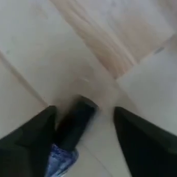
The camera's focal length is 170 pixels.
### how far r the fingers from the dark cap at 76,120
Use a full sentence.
Right now, the dark cap at 76,120 is 1.5 centimetres from the gripper tips.

